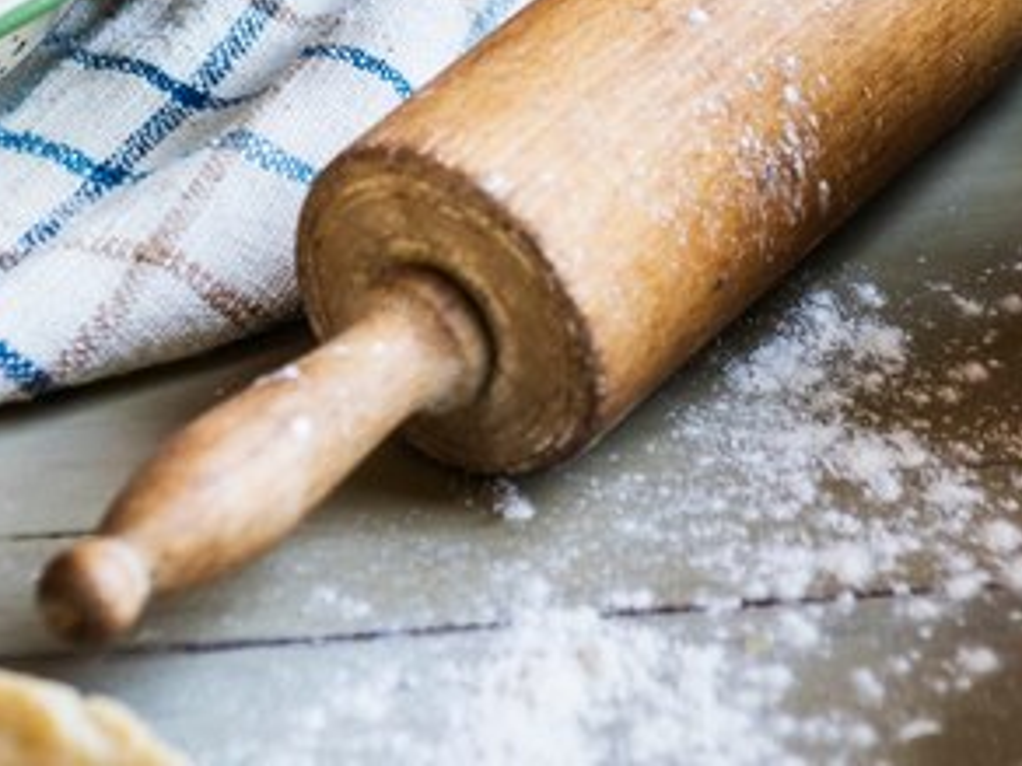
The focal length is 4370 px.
1. Please determine whether the rolling pin handle near (267, 456) is closer to the camera than the point at (78, 222). (yes/no)
Yes
2. Where along the depth axis is the point at (225, 299), counting from the camera?
Approximately 83.7 cm
3. Guess how far the point at (978, 337) is from the lens.
Approximately 83.6 cm
4. How long would a straight line from the point at (225, 299) to the rolling pin handle near (267, 456) be?
Approximately 9.8 cm
5. Can you tell how far the point at (582, 78) is from the camera?
Approximately 80.3 cm
6. Judging from the image, how far is the point at (582, 78) from the point at (78, 222)?
Approximately 11.9 cm
